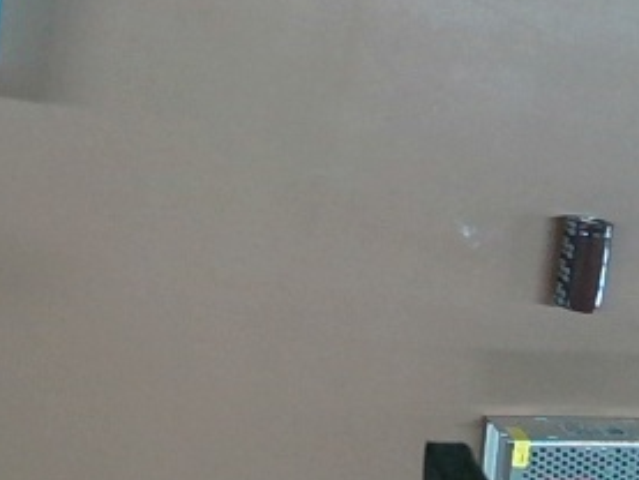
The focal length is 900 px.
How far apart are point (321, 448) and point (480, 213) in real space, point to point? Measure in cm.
roughly 19.6 centimetres

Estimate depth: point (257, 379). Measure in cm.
The camera is 62.4 centimetres from point (257, 379).

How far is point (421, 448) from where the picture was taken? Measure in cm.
I'd say 65.9 centimetres.

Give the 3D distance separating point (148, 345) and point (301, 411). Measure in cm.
Around 11.6 centimetres, point to point.

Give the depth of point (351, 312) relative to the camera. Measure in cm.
It's about 62.6 centimetres away.

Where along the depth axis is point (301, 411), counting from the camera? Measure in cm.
Point (301, 411) sits about 63.5 centimetres away.

